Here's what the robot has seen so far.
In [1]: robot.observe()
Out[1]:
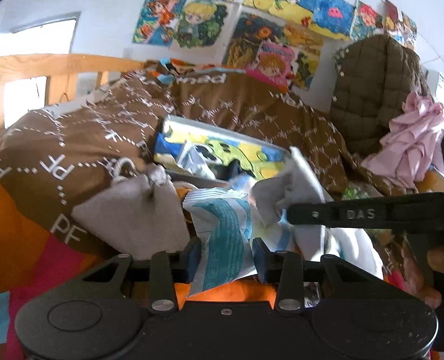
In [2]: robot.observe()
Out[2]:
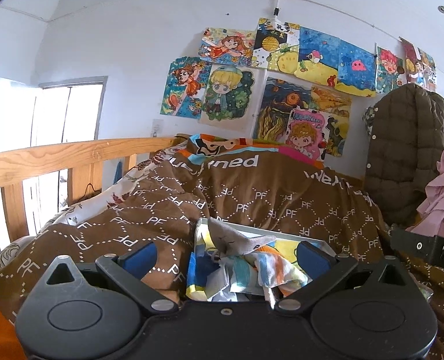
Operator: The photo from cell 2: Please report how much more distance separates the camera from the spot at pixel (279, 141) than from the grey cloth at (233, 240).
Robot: roughly 79.9 centimeters
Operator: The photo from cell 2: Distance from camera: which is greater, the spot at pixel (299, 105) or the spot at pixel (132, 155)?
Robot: the spot at pixel (299, 105)
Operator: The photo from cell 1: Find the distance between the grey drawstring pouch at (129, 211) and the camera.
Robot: roughly 18.5 centimeters
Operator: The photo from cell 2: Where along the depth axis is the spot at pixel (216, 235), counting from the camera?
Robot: roughly 31.7 centimeters
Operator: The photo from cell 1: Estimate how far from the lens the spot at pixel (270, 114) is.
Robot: roughly 67.8 centimeters
